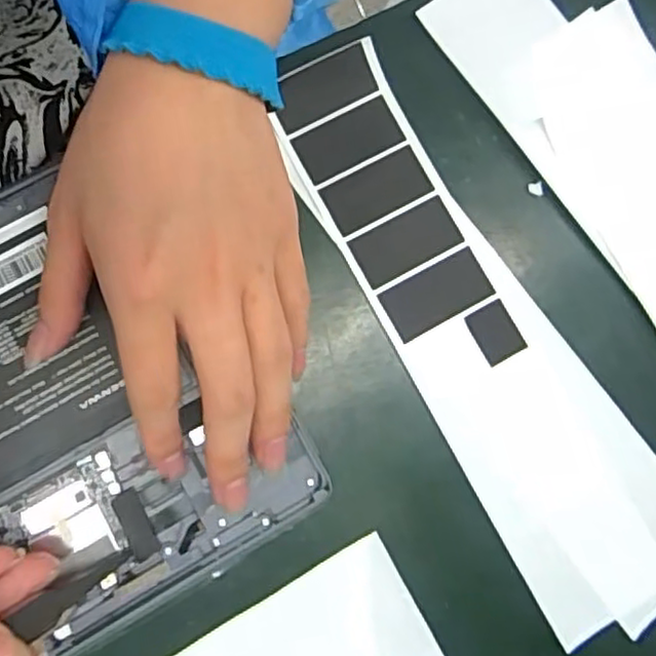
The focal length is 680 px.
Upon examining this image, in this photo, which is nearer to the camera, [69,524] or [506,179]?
[69,524]

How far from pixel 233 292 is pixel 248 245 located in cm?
1.6

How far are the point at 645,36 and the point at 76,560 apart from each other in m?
0.349

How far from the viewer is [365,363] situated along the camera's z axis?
1.023ft

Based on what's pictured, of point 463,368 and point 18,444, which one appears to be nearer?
point 18,444

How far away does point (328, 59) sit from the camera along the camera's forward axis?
31.3 cm

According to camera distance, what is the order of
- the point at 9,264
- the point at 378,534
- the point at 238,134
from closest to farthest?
the point at 238,134
the point at 9,264
the point at 378,534

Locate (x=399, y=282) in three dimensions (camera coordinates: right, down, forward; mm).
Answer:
(30, -22, 317)

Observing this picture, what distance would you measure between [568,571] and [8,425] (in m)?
0.236

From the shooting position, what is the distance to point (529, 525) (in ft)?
1.059

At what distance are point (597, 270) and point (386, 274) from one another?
0.099m

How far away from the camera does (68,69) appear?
10.98 inches

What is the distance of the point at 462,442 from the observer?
0.320 metres

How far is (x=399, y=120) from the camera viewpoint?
1.052 feet

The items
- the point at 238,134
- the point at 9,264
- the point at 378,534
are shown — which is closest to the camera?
the point at 238,134

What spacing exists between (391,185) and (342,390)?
0.097 m

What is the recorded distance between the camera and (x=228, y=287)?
0.224 m

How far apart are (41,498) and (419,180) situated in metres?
0.212

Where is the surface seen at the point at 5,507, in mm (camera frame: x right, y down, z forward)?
(-123, 68, 255)

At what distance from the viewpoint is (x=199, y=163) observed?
0.214 meters

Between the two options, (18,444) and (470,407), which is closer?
(18,444)

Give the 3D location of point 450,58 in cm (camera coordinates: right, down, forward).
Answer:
(5.8, -13.0, 32.5)

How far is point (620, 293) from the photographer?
0.340 m
